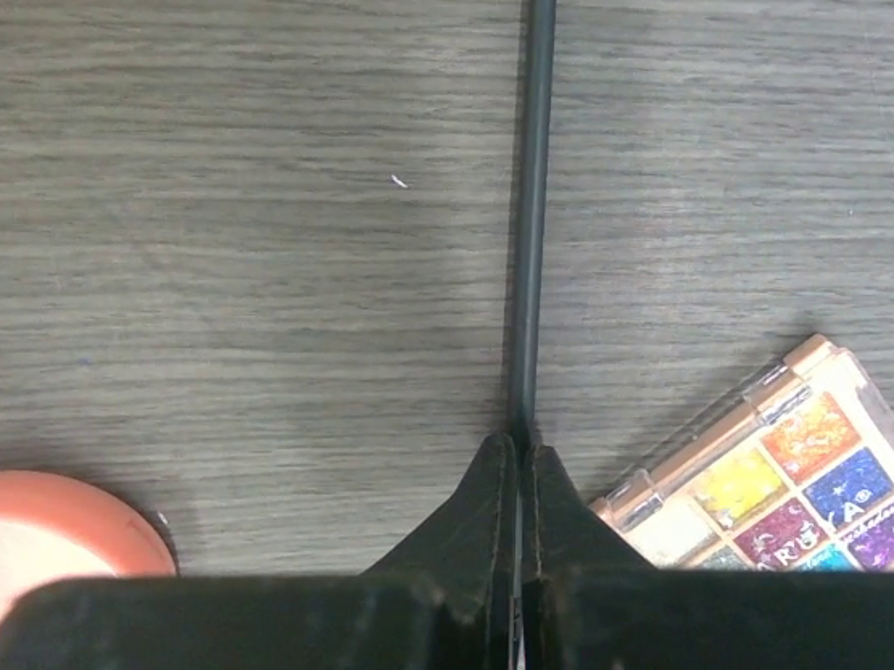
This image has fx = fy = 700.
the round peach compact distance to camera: 126 millimeters.
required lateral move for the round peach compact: Left.
